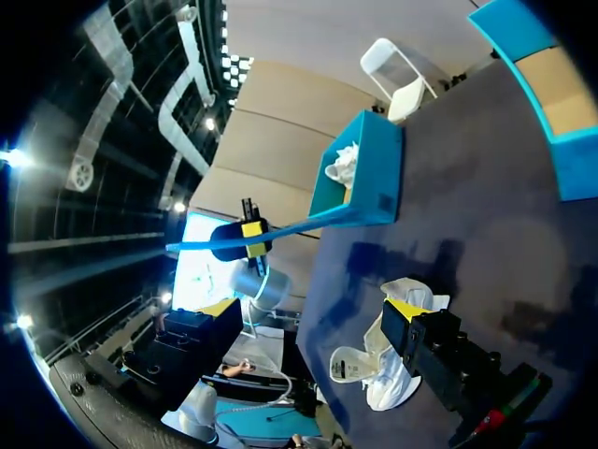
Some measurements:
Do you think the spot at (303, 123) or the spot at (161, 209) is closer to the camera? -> the spot at (303, 123)
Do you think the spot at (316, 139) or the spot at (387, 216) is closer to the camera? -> the spot at (387, 216)
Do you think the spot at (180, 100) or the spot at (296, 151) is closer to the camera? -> the spot at (296, 151)
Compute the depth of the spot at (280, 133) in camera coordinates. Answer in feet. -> The spot at (280, 133) sits about 7.4 feet away.
